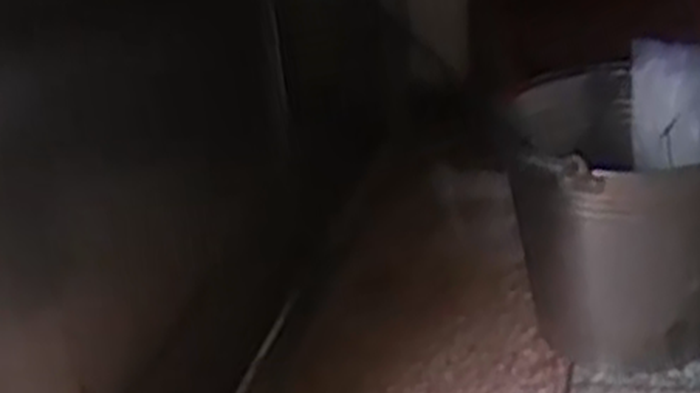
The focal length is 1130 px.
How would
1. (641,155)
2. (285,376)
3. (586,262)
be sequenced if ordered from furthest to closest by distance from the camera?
(285,376) → (641,155) → (586,262)

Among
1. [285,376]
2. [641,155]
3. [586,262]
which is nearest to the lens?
[586,262]

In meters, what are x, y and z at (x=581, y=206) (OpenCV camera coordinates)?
(0.244, 0.011, 1.175)

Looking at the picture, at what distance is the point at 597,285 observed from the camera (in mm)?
1234

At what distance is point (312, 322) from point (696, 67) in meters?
0.585

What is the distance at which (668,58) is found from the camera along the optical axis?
137.0 cm

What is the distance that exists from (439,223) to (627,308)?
0.330m

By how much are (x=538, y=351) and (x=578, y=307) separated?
106mm

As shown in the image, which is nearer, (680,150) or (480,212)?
(680,150)

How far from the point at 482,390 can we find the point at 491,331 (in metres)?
0.106

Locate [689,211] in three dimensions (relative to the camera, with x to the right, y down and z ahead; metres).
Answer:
(0.372, 0.016, 1.211)

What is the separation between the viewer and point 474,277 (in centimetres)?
154.4

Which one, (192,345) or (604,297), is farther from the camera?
(192,345)

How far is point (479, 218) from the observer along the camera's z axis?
5.049 feet

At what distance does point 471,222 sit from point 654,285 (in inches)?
13.36

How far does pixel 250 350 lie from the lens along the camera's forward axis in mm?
1480

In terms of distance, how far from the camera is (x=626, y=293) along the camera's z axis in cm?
124.9

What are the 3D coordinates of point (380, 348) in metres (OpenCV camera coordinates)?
(0.042, 0.210, 1.556)

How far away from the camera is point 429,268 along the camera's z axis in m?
1.545

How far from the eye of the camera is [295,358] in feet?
4.878

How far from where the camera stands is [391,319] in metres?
1.543

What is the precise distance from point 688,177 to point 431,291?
484mm

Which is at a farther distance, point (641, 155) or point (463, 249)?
point (463, 249)
